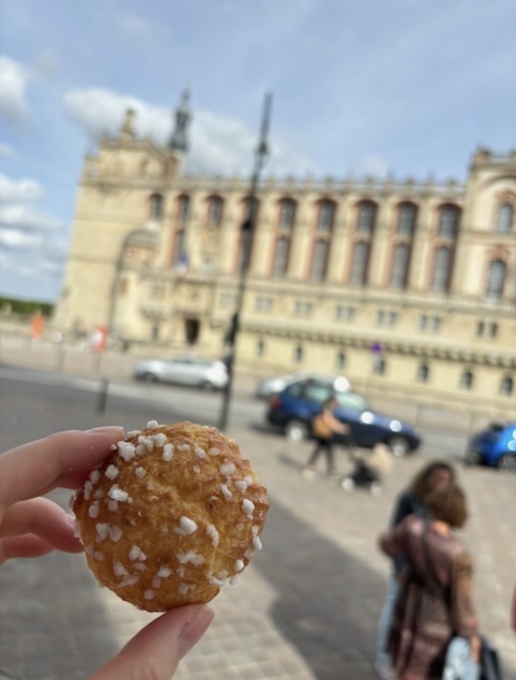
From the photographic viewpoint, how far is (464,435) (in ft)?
65.1

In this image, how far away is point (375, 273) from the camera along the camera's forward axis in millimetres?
44219

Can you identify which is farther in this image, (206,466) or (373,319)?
(373,319)

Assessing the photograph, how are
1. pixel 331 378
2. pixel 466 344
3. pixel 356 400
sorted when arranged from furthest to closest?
pixel 466 344
pixel 331 378
pixel 356 400

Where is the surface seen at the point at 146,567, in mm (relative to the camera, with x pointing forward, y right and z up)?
(1489, -303, -620)

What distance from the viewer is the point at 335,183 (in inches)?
1845

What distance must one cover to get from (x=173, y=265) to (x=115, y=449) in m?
50.7

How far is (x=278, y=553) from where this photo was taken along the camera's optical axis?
6219mm

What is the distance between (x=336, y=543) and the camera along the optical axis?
22.5 ft

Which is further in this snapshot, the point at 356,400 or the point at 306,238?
the point at 306,238

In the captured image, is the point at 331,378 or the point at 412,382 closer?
the point at 331,378

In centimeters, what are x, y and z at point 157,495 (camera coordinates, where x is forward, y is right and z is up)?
(153, -28, -44)

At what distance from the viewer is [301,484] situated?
949 centimetres

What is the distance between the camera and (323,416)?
10133mm

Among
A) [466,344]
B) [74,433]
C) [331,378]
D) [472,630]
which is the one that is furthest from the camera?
[466,344]

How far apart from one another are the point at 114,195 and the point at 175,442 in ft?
186

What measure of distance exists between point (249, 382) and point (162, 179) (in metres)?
32.3

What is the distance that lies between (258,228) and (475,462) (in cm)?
3789

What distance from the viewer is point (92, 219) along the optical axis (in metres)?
55.4

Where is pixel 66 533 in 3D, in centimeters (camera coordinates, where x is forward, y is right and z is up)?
(175, -61, -62)

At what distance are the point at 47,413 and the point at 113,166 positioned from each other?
49.1 meters

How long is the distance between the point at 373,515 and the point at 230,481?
7.24 m

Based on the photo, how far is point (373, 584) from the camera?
5.78 m
